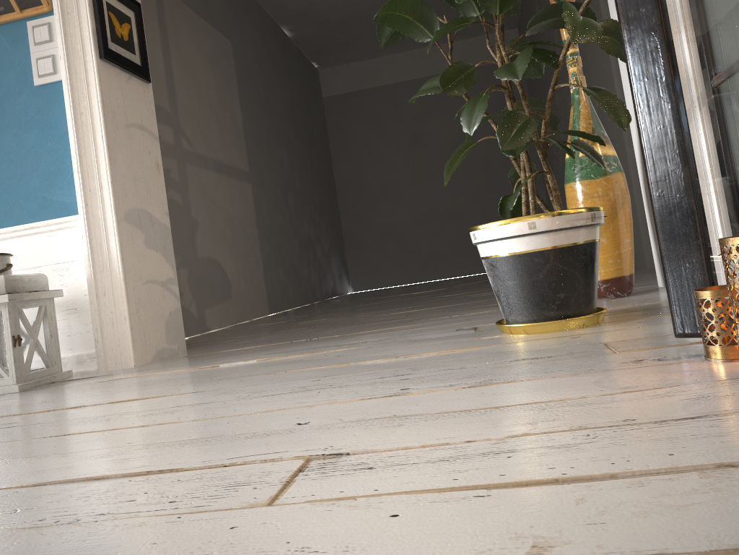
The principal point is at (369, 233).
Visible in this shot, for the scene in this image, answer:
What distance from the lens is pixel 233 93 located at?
5144 millimetres

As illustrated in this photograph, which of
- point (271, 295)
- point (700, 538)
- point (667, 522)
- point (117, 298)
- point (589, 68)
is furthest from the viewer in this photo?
point (271, 295)

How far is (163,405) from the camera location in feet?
4.50

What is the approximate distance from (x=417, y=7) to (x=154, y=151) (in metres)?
1.48

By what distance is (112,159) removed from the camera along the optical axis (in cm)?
242

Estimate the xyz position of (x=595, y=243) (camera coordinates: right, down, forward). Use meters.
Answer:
(0.58, 0.03, 1.63)

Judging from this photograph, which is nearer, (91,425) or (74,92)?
(91,425)

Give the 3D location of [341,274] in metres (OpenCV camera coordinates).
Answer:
(-0.35, 0.51, 7.96)

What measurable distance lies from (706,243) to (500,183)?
278 inches

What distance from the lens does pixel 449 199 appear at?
8.18 meters

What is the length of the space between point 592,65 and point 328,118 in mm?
4813

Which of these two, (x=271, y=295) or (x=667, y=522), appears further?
(x=271, y=295)

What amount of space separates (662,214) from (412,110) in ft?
23.9

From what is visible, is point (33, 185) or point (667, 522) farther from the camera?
point (33, 185)

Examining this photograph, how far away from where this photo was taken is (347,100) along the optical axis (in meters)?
8.46

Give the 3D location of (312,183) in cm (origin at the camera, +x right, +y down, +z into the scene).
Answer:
(-64, -57, 725)

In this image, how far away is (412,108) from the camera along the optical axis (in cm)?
830

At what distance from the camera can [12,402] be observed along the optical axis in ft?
6.03

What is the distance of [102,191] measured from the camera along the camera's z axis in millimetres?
2396

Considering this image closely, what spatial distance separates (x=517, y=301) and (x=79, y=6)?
198 cm

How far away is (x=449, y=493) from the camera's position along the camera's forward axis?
595mm

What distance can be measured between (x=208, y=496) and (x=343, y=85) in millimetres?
8105

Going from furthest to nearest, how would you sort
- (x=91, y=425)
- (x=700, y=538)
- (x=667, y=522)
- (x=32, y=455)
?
(x=91, y=425), (x=32, y=455), (x=667, y=522), (x=700, y=538)
